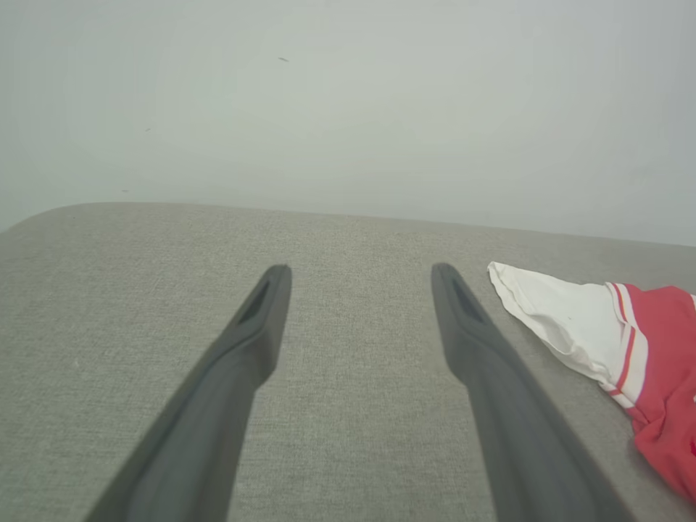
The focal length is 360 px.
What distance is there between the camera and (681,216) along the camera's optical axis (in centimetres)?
64.9

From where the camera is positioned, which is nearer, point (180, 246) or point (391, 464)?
point (391, 464)

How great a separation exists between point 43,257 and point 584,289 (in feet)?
1.713

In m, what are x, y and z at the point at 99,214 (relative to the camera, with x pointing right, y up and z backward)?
(-0.288, 0.054, -0.426)

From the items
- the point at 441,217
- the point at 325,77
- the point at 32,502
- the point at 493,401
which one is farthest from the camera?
the point at 441,217

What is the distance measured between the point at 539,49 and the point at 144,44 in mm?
569

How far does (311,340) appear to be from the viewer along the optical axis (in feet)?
0.881

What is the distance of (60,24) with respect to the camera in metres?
0.482

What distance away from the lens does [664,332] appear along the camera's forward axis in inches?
11.23

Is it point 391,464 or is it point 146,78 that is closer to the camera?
point 391,464

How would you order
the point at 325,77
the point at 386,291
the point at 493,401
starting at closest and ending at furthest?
the point at 493,401 → the point at 386,291 → the point at 325,77

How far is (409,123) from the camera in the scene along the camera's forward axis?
1.820ft

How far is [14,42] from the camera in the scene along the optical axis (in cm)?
49.4

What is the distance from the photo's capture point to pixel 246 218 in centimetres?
43.9

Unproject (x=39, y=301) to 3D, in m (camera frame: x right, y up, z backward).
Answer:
(-0.243, -0.032, -0.290)

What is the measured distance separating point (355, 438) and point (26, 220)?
458 mm

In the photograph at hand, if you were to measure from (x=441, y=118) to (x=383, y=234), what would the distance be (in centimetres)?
25.8

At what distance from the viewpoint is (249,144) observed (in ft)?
1.891

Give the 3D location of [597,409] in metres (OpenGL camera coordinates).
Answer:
(0.172, -0.104, -0.233)

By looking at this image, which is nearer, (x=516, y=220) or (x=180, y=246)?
(x=180, y=246)

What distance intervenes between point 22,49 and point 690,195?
1.148 metres

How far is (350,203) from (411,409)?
1.483 feet

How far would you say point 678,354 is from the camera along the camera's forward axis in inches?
10.26
